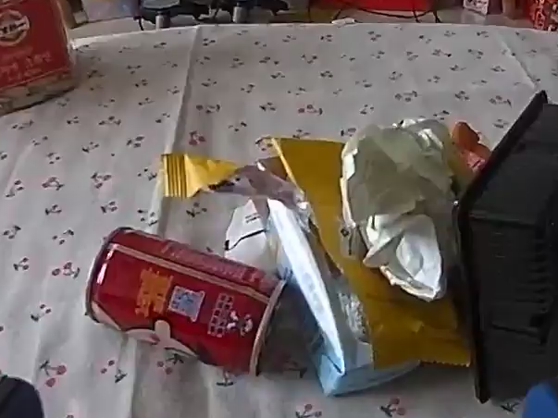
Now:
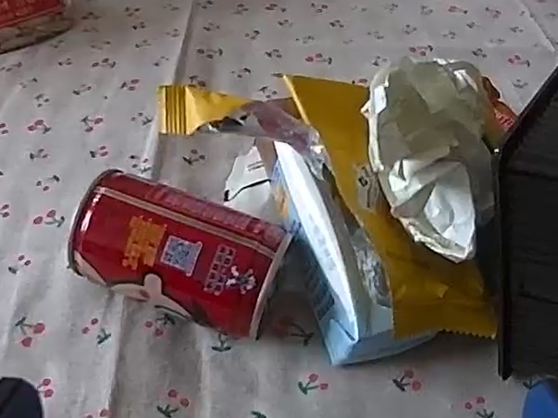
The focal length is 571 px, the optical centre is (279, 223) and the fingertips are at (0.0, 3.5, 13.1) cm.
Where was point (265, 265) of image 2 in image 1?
[260, 310]
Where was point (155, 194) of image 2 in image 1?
[162, 249]
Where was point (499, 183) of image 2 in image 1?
[460, 231]
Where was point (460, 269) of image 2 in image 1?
[433, 307]
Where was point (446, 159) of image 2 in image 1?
[413, 212]
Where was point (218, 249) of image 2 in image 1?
[219, 297]
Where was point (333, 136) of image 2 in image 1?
[317, 192]
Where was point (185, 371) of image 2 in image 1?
[194, 404]
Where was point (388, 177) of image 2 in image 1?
[365, 228]
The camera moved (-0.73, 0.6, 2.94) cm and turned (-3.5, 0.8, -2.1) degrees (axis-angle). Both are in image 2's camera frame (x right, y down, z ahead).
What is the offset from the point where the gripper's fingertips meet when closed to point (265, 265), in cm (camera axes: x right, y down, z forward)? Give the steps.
Match in image 1: (260, 310)
Lens distortion: small
Corrected for the turn = (260, 310) rotated by (3.5, -0.8, 2.1) degrees = (250, 274)
Shift in x = 250 - 265 = -15 px
Pixels from centre = 250 - 279 = -29 px
Depth = (focal length * move right - pixels from centre * move ahead) / shift = (571 * (-0.73) - (-29) * 2.94) / (-15) = (-416.83 - (-85.26)) / (-15) = -331.57 / (-15) = 22.1 cm
Right of the camera = (x - centre x) * depth / focal length = (265 - 279) * 22.1 / 571 = -0.5 cm
Down from the camera = (y - centre y) * depth / focal length = (265 - 223) * 22.1 / 571 = 1.6 cm
Offset = (right, down, depth) - fingertips = (-0.5, 1.6, 22.1) - (0.0, 3.5, 13.1) = (-0.5, -1.9, 9.0) cm
Would the fingertips close on that exact spot? no
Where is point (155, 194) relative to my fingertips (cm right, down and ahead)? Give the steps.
Match in image 1: (162, 249)
Lens distortion: small
Corrected for the turn = (162, 249) rotated by (3.5, -0.8, 2.1) degrees = (154, 210)
Shift in y = 210 - 194 = 16 px
Pixels from centre = 210 - 223 = -13 px
Depth = (focal length * move down - pixels from centre * move ahead) / shift = (571 * 0.6 - (-13) * 2.94) / 16 = (342.6 - (-38.22)) / 16 = 380.82 / 16 = 23.8 cm
Right of the camera = (x - centre x) * depth / focal length = (155 - 279) * 23.8 / 571 = -5.2 cm
Down from the camera = (y - centre y) * depth / focal length = (194 - 223) * 23.8 / 571 = -1.2 cm
Offset = (right, down, depth) - fingertips = (-5.2, -1.2, 23.8) - (0.0, 3.5, 13.1) = (-5.2, -4.7, 10.7) cm
Would the fingertips close on that exact spot? no
